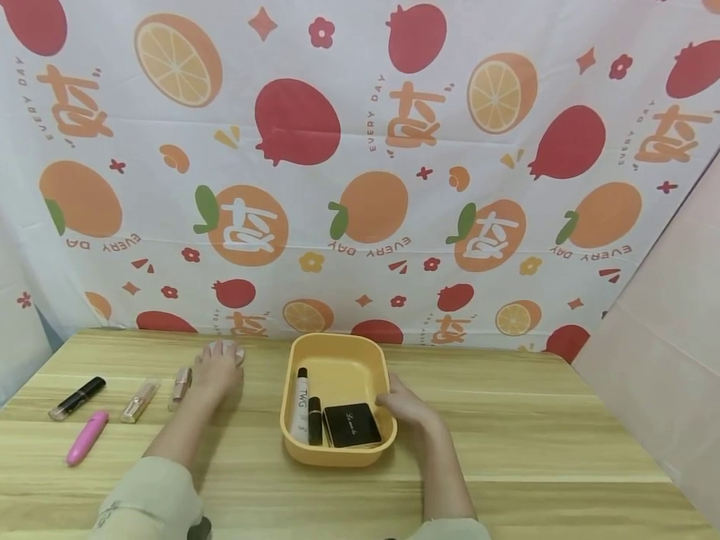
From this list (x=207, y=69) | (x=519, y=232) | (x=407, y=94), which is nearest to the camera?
(x=207, y=69)

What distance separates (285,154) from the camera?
1.599 feet

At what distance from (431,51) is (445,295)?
0.448 metres

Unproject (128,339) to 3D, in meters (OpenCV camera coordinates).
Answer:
(-0.426, 0.142, 0.627)

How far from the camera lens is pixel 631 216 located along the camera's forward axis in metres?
0.651

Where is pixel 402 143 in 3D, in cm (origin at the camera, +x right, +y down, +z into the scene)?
(5.9, -19.8, 50.0)

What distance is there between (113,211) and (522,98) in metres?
0.611

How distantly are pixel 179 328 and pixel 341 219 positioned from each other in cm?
40.3

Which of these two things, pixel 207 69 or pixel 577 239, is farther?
pixel 577 239

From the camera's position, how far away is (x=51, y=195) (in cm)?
48.5

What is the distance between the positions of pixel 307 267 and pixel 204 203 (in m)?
0.200

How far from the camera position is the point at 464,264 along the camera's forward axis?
0.663 m

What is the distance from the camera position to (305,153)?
0.490m

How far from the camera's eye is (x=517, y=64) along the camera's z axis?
1.539ft

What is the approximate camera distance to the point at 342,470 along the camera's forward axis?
0.495m

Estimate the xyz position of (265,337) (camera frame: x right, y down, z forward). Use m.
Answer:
(-0.192, 0.151, 0.709)

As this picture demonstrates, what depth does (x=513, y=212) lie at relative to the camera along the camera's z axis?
0.619 m

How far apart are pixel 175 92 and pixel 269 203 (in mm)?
192

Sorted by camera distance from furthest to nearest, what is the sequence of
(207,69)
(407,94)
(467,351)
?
1. (467,351)
2. (407,94)
3. (207,69)

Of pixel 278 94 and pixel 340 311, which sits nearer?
pixel 278 94

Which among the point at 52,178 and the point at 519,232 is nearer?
the point at 52,178

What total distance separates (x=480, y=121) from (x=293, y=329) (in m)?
0.508

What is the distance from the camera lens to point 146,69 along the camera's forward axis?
41.0 cm
